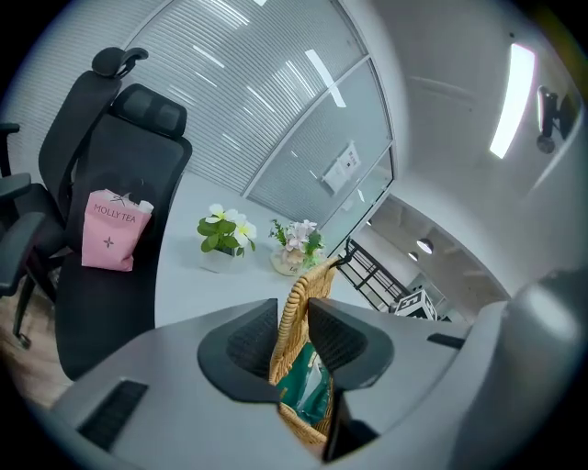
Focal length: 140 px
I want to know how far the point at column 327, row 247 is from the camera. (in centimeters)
227.8 centimeters
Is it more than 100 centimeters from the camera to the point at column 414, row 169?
yes
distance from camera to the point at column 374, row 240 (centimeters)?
449.6 centimeters
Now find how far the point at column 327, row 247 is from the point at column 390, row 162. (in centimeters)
176.1 centimeters
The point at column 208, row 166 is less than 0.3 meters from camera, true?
no
